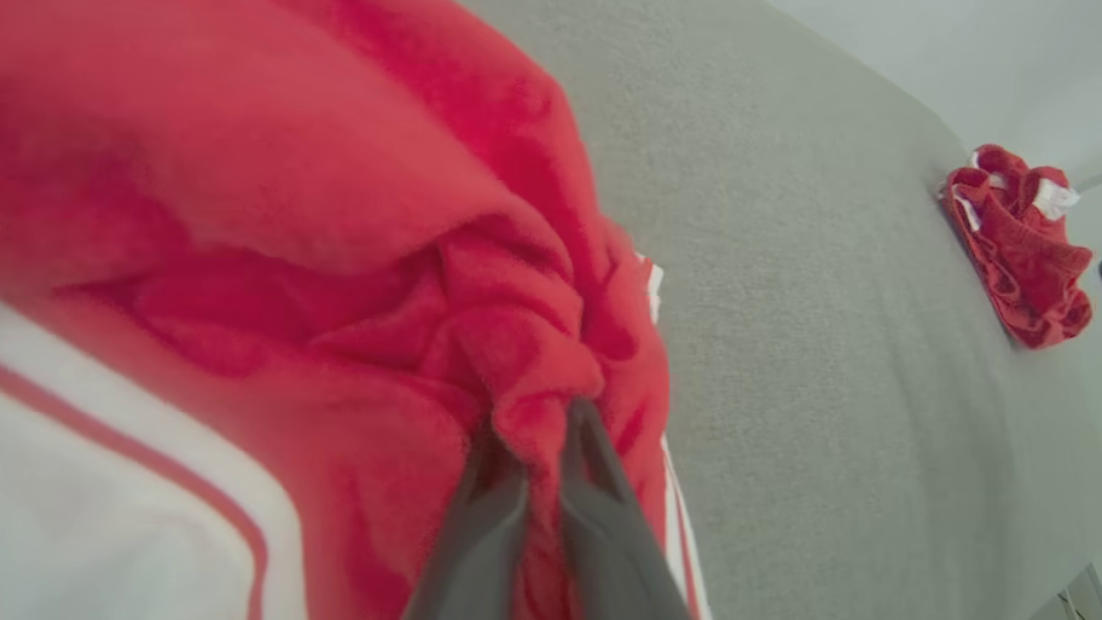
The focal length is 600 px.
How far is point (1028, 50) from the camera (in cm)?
78.4
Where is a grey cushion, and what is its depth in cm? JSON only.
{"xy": [883, 442], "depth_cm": 27.9}
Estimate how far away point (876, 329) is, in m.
0.31
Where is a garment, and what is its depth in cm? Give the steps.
Position in the image: (1007, 201)
Edges: (984, 146), (1076, 333)
Size in pixels = √((1076 - 984)² + (333 - 146)²) = 208 px
Physical size ≈ 15.7 cm
Depth = focal length · physical size / size in pixels = 600 · 15.7 / 208 = 45.3 cm
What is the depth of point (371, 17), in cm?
12.5
